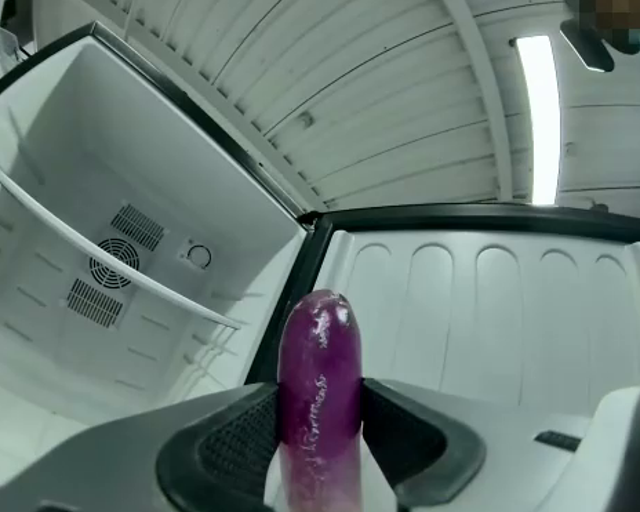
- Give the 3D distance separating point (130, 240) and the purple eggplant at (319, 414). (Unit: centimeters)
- 38.8 cm
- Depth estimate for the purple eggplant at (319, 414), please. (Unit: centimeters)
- 7.6 cm
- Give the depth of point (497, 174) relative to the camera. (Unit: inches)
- 59.2 in
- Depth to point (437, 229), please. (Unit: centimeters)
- 20.1 cm
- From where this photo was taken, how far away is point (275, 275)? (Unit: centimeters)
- 26.8 cm
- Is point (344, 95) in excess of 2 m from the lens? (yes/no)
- No
